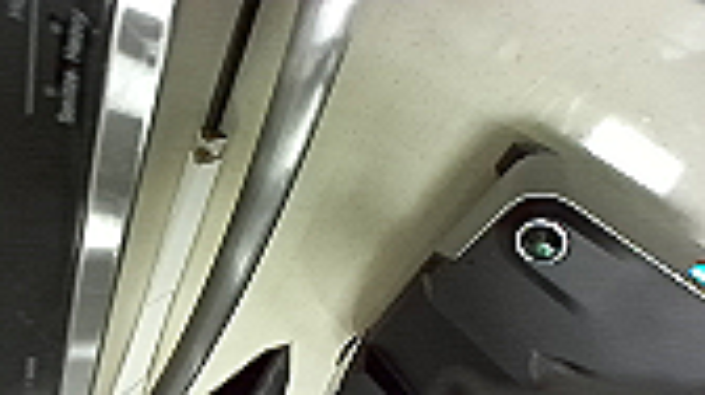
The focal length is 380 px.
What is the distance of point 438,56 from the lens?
2.331 feet

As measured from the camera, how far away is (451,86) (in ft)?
2.347

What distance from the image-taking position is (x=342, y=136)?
2.743 ft

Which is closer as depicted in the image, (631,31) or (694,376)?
(694,376)

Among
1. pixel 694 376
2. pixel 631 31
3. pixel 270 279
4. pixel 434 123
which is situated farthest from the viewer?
pixel 270 279

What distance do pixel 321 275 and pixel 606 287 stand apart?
0.669 m

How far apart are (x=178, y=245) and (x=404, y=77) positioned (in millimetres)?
716

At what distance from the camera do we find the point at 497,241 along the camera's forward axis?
0.464m

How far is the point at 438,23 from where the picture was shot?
69.6 cm

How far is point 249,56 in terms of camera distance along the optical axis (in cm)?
87.5

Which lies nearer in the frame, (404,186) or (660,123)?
(660,123)

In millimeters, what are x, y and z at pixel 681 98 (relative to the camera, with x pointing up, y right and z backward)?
(147, 491, -562)

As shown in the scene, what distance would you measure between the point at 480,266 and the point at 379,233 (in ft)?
1.274

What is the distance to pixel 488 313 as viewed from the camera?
49.5 cm

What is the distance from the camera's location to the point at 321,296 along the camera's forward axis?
3.256ft

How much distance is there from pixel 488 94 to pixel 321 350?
2.589ft

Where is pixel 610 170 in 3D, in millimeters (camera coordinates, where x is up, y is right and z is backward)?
(45, 426, -623)

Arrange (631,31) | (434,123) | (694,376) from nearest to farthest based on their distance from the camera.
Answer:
(694,376), (631,31), (434,123)

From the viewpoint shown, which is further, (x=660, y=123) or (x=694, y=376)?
(x=660, y=123)

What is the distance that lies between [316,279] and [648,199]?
0.711 meters

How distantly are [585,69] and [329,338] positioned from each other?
84.1 centimetres

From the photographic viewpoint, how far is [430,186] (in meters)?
0.778

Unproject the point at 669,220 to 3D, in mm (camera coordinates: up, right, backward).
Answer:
(-37, 507, -604)
